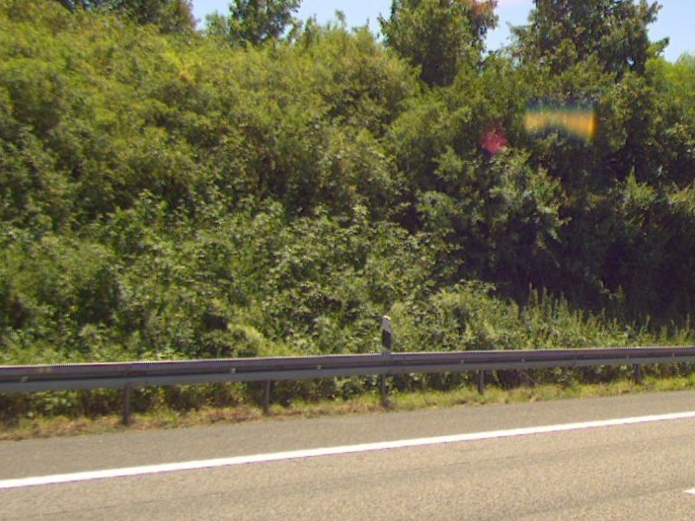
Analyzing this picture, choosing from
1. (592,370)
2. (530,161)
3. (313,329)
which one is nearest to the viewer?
(313,329)

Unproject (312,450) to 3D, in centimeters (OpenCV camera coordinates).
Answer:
(-34, 194, 1047)

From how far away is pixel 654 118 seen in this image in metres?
25.9

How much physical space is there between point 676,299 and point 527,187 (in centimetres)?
600

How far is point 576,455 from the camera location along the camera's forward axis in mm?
9362

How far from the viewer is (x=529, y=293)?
23.1 meters

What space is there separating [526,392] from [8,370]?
26.0 ft

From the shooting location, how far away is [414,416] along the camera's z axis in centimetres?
1305

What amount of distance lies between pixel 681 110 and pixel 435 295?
1254cm

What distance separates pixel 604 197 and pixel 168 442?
15826mm

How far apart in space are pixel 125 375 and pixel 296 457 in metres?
4.00

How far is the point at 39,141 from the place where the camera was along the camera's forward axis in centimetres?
2011

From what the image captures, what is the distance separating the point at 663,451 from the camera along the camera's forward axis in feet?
31.7

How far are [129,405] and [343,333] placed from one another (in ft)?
17.7

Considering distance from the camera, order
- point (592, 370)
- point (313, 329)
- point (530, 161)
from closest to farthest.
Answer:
point (313, 329), point (592, 370), point (530, 161)

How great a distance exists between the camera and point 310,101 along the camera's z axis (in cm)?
2350

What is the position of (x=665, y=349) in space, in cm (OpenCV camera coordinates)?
(619, 167, 1836)

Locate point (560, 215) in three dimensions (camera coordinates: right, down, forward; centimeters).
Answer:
(503, -104, 2271)

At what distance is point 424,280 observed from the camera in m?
19.8

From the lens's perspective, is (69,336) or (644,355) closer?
(69,336)

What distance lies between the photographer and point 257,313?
17238mm

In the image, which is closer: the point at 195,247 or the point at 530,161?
the point at 195,247

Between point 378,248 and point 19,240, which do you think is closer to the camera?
point 19,240
